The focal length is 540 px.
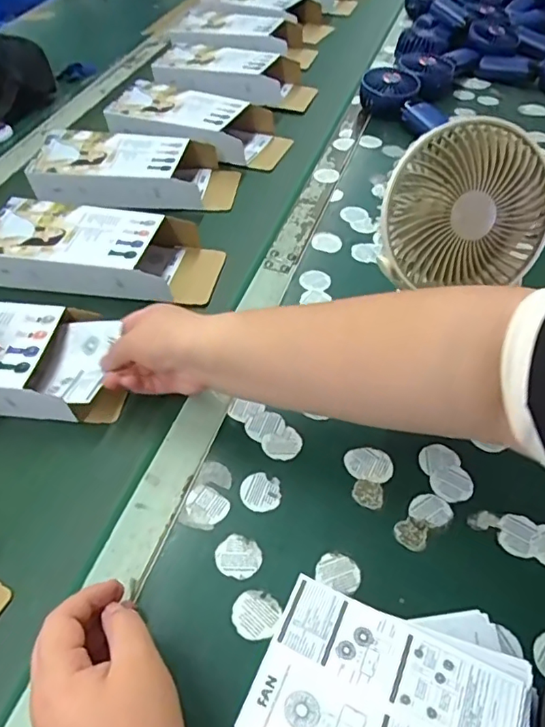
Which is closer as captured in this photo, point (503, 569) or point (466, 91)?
point (503, 569)

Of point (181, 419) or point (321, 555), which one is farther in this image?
point (181, 419)

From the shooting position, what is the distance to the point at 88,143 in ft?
2.20

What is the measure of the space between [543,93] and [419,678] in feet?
2.77

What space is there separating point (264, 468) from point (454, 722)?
0.696 ft

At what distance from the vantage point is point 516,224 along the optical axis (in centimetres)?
45.5

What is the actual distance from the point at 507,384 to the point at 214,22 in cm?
83.1

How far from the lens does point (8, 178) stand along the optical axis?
717 mm

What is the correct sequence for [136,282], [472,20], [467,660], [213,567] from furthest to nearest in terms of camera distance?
[472,20]
[136,282]
[213,567]
[467,660]

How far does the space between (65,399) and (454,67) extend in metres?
0.74

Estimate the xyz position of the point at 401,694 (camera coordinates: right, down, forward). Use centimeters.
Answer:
(7.3, 18.8, 30.7)

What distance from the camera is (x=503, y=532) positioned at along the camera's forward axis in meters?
0.41

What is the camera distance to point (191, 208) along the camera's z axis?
669 millimetres

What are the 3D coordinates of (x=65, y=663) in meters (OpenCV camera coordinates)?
(-0.112, 0.163, 0.293)

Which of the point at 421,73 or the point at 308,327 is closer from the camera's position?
the point at 308,327

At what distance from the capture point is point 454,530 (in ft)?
1.36

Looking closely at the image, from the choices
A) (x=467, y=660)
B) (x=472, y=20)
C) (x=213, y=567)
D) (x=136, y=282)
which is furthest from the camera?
(x=472, y=20)

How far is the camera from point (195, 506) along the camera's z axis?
423 millimetres

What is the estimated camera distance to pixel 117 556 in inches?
15.79

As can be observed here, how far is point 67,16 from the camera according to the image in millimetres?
1195

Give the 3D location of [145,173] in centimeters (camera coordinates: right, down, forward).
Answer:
(-14.9, -22.3, 63.5)

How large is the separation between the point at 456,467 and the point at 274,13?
81.4 centimetres

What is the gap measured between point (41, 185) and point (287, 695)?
607 millimetres
